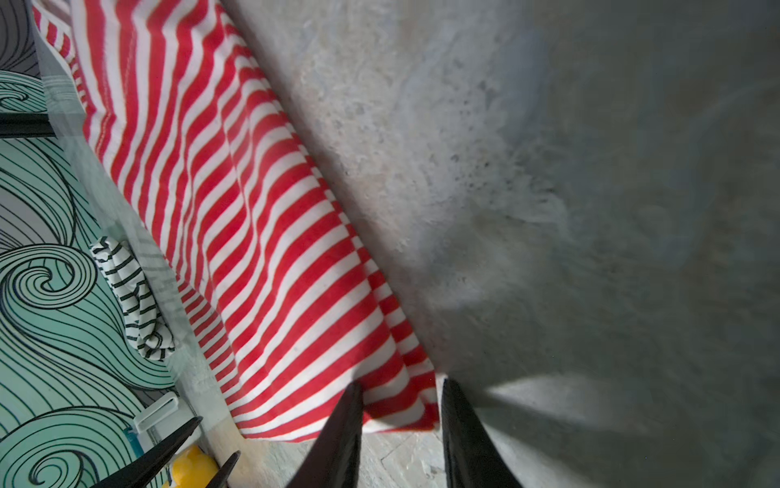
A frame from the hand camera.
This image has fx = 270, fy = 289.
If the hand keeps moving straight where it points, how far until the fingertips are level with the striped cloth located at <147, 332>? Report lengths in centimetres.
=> 22.3 centimetres forward.
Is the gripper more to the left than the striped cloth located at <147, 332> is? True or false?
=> false
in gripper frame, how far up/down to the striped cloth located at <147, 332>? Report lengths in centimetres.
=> 18.7 centimetres down.
